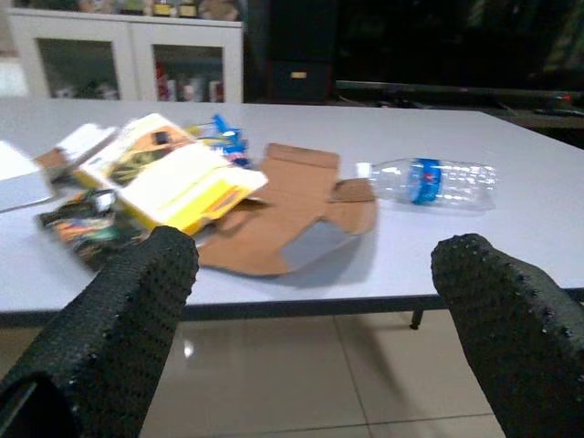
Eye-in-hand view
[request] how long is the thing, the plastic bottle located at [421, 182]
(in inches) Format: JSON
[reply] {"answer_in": 6.7}
